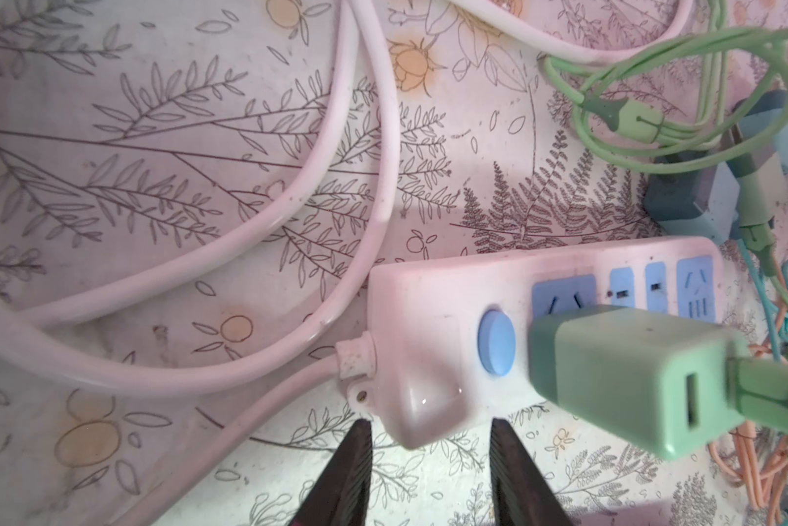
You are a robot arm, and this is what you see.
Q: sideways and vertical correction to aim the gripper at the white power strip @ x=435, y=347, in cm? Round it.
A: left by 0 centimetres and up by 2 centimetres
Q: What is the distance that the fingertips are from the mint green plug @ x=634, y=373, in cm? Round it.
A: 5 centimetres
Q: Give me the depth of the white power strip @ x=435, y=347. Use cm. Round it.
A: 9 centimetres
